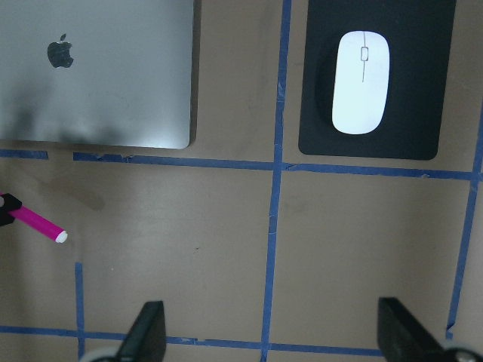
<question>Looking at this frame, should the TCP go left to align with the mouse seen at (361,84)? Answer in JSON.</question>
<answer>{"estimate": false}</answer>
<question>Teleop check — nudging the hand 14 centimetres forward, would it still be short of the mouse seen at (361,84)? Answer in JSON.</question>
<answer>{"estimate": true}</answer>
